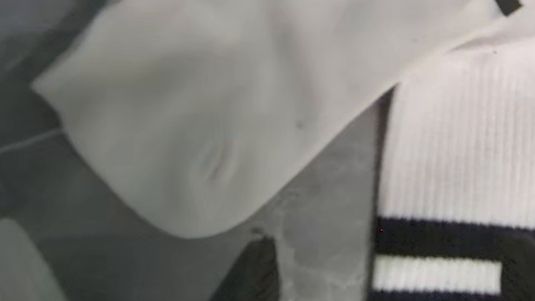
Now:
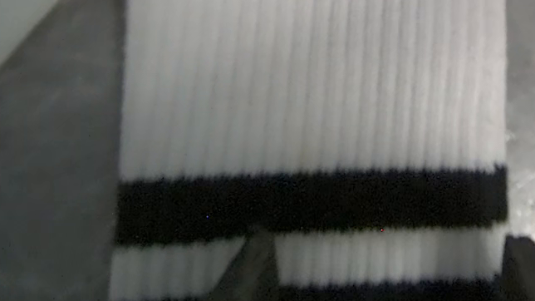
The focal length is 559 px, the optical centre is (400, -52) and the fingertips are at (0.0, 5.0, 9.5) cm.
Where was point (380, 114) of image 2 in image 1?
[511, 193]
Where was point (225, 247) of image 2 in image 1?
[433, 263]
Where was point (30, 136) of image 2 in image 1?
[329, 189]
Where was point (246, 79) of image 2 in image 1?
[444, 166]
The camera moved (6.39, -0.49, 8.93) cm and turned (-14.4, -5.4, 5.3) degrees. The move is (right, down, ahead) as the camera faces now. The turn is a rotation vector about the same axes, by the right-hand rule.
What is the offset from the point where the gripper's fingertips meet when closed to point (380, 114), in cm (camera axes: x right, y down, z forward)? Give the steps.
Same point in image 1: (511, 193)
Lens distortion: small
With the camera's turn undone = (511, 193) rotated by (14.4, 5.4, -5.3) degrees = (572, 30)
Parallax in x = 572 − 380 = 192 px
Pixels from centre = 572 − 400 = 172 px
Depth = (focal length × move right − pixels from centre × move ahead) / parallax = (559 × 6.39 − 172 × 8.93) / 192 = (3572.01 − 1535.96) / 192 = 2036.05 / 192 = 10.6 cm
Right of the camera ≈ -0.4 cm
Down from the camera ≈ 2.9 cm
From the fingertips = (right, down, depth) − fingertips = (-0.4, 2.9, 10.6) − (0.0, 5.0, 9.5) = (-0.4, -2.1, 1.1) cm
Between the fingers? no
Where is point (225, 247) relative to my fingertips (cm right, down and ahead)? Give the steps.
Same point in image 1: (433, 263)
Lens distortion: small
With the camera's turn undone = (433, 263) rotated by (14.4, 5.4, -5.3) degrees = (501, 94)
Parallax in x = 501 − 225 = 276 px
Pixels from centre = 501 − 400 = 101 px
Depth = (focal length × move right − pixels from centre × move ahead) / parallax = (559 × 6.39 − 101 × 8.93) / 276 = (3572.01 − 901.93) / 276 = 2670.08 / 276 = 9.7 cm
Right of the camera ≈ -3.0 cm
Down from the camera ≈ 4.8 cm
From the fingertips = (right, down, depth) − fingertips = (-3.0, 4.8, 9.7) − (0.0, 5.0, 9.5) = (-3.0, -0.2, 0.2) cm
Between the fingers? maybe
